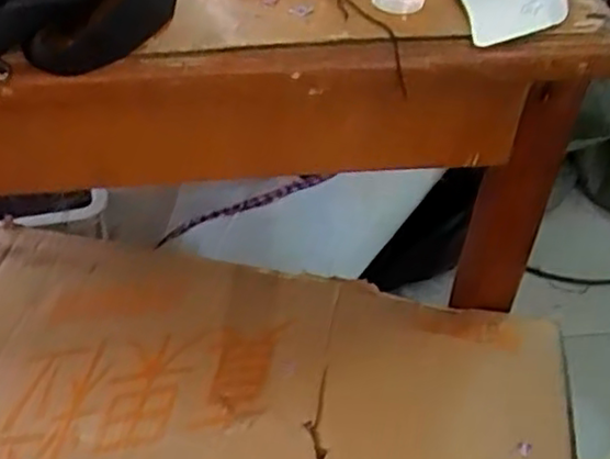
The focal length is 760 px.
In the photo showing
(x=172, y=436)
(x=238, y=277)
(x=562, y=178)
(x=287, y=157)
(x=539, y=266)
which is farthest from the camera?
(x=562, y=178)

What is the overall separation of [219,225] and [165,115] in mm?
523

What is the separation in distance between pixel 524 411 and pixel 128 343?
0.324 metres

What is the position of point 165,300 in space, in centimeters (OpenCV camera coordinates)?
(-12.4, 6.2, 66.8)

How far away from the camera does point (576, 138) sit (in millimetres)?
1202

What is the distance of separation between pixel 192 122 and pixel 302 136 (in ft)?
0.243

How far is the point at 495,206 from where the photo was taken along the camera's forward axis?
0.638m

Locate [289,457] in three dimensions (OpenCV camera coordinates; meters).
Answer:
(-0.012, 0.169, 0.574)

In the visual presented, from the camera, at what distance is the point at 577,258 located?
45.05 inches

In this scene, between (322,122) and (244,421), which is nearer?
(322,122)

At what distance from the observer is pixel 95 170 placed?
0.519m

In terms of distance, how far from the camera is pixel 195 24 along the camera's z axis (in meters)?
0.483

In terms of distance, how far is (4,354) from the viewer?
0.620m

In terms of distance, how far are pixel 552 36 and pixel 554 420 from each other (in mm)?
292

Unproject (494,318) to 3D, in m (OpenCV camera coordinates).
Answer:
(0.170, 0.080, 0.696)

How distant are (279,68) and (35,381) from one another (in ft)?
1.091

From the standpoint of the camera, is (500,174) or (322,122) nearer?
(322,122)

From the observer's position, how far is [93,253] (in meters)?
0.711

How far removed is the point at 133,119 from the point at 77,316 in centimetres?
23.6

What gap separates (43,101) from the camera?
0.459 m

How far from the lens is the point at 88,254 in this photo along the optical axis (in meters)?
0.709

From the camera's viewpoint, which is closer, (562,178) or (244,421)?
(244,421)

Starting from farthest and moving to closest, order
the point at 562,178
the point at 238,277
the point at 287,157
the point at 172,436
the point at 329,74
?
the point at 562,178
the point at 238,277
the point at 172,436
the point at 287,157
the point at 329,74
